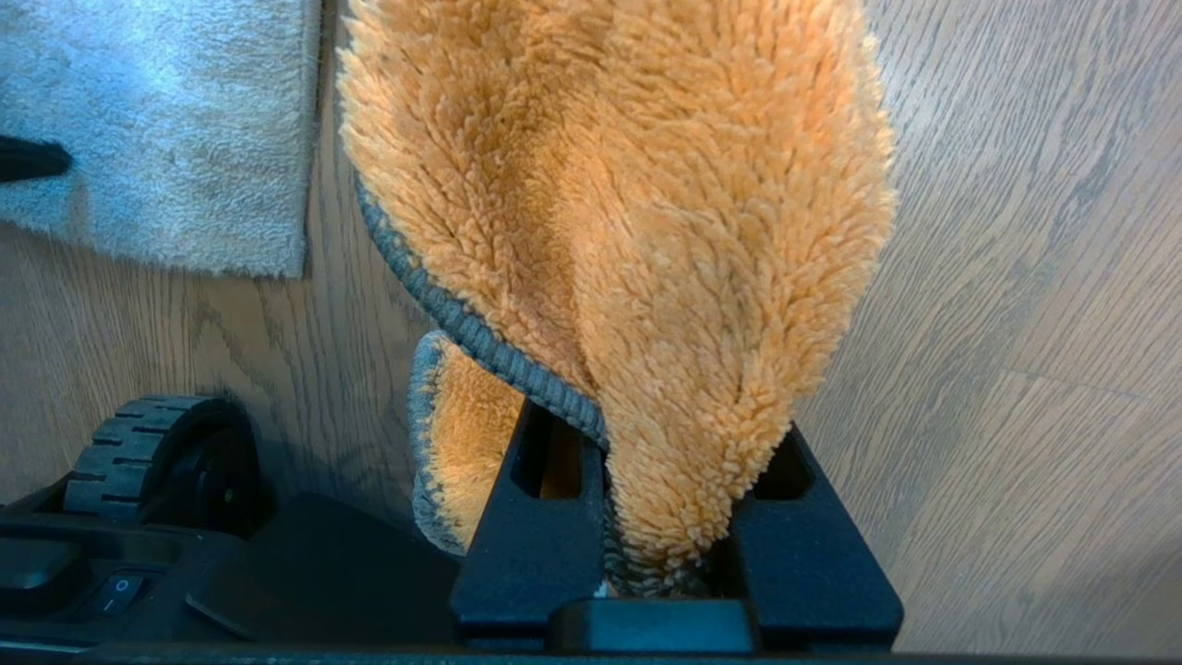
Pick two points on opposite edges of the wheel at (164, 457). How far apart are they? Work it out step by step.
True span ≈ 12.8 cm
Opposite edges: (84, 448), (257, 468)
Span in pixels = √((257 - 84)² + (468 - 448)²) = 174 px
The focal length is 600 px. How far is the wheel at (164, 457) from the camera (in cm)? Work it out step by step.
Distance from the camera = focal length × true span / span in pixels = 600 × 12.8 / 174 = 44.1 cm
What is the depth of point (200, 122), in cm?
37.7
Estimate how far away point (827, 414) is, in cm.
49.4
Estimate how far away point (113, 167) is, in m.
0.390
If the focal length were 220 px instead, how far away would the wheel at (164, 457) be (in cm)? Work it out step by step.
Distance from the camera = focal length × true span / span in pixels = 220 × 12.8 / 174 = 16.2 cm
